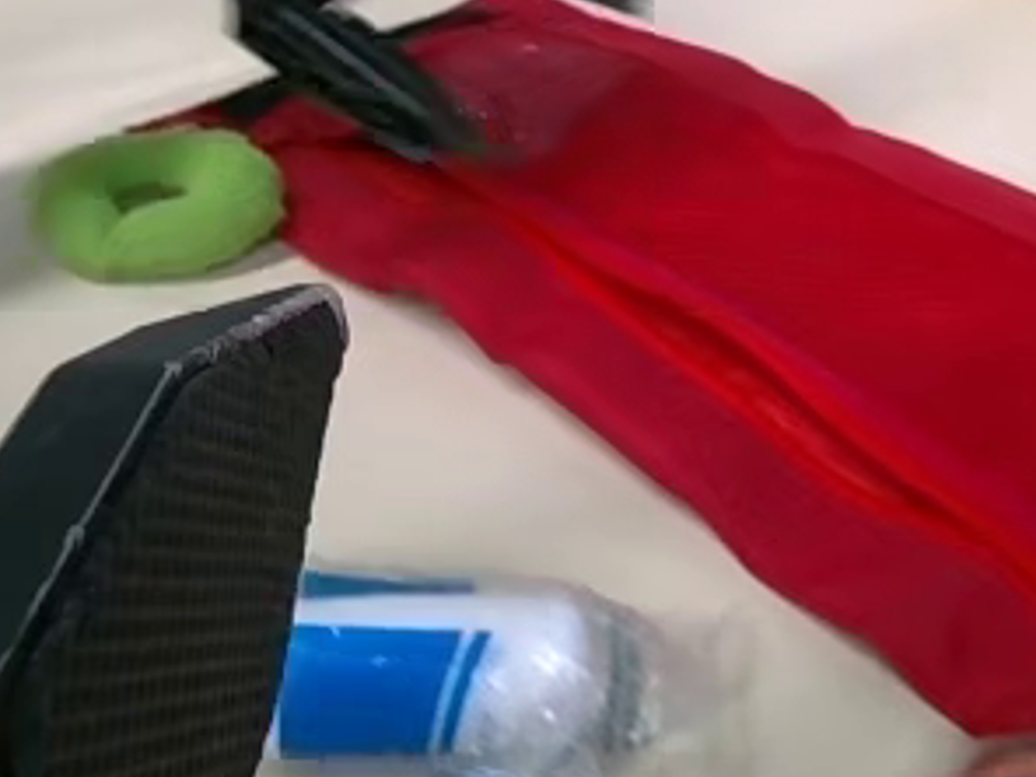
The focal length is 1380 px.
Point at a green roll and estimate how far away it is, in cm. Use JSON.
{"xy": [145, 204], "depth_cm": 41.4}
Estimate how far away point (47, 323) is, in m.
0.386
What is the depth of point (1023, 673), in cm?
29.4
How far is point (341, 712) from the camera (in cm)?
26.7
